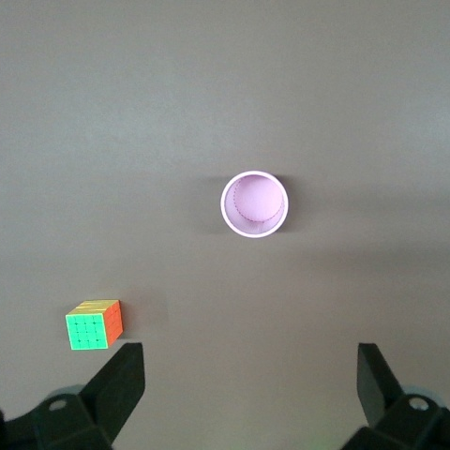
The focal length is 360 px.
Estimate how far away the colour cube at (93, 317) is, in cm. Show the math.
Physical size ≈ 8.2 cm
Edges: (92, 300), (96, 349)
Size in pixels = √((96 - 92)² + (349 - 300)²) = 49 px
Depth = focal length · physical size / size in pixels = 360 · 8.2 / 49 = 60.2 cm
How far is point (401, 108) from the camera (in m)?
0.555
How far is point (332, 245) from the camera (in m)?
0.596
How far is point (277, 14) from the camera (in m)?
0.533
